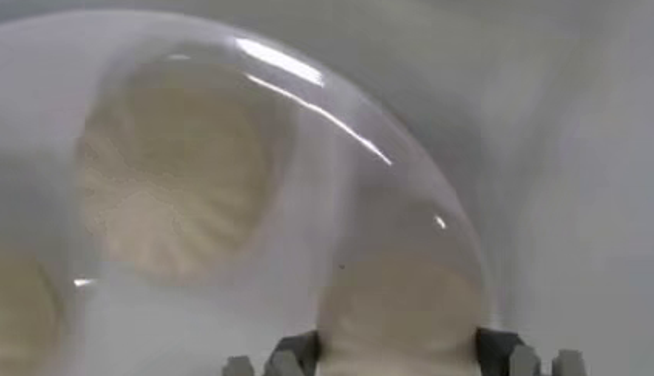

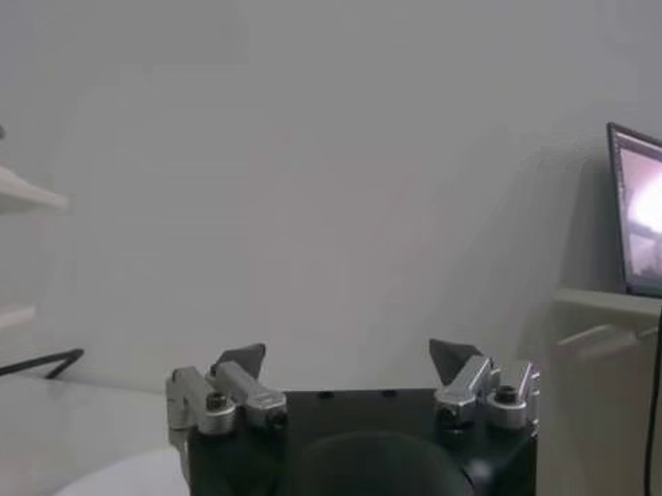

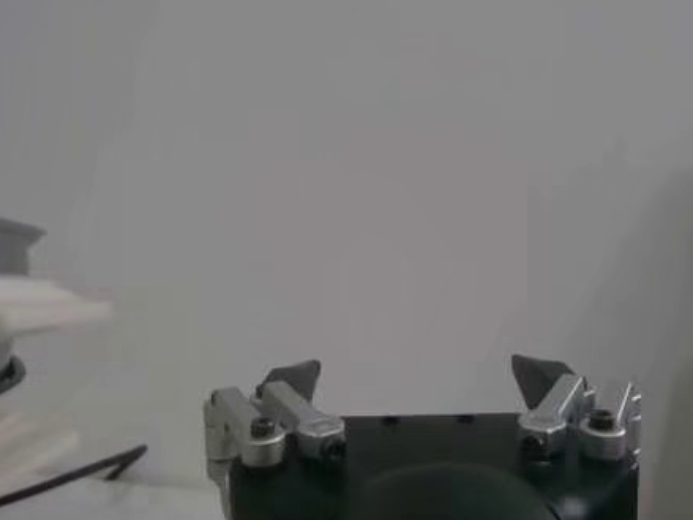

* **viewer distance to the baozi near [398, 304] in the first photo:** 23.0 cm.
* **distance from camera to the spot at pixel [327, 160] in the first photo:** 24.3 cm.
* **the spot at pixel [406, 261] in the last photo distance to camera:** 55.5 cm.
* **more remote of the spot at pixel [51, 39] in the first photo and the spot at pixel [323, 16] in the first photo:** The spot at pixel [323, 16] in the first photo.
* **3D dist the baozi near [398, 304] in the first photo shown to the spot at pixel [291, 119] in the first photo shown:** 9.8 cm.
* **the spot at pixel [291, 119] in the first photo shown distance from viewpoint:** 24.1 cm.
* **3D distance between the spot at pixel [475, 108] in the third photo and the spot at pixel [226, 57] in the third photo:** 27.3 cm.
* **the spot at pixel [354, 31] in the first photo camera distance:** 26.4 cm.
